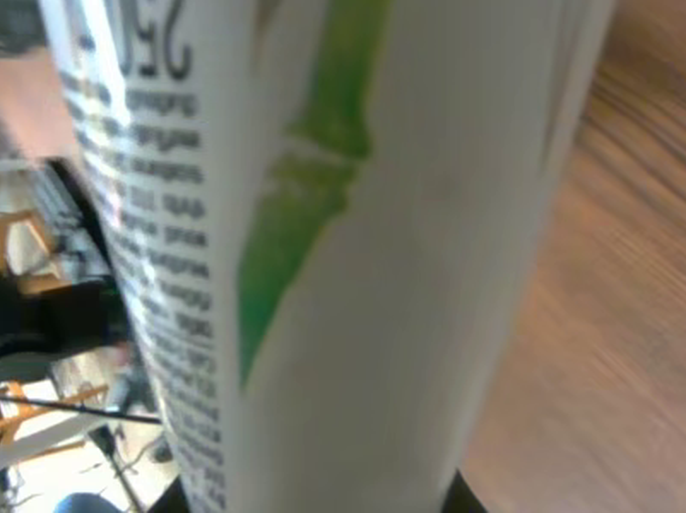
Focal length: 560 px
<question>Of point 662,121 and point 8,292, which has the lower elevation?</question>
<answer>point 662,121</answer>
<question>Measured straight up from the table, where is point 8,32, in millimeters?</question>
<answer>71 mm</answer>
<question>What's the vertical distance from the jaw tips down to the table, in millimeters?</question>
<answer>208 mm</answer>
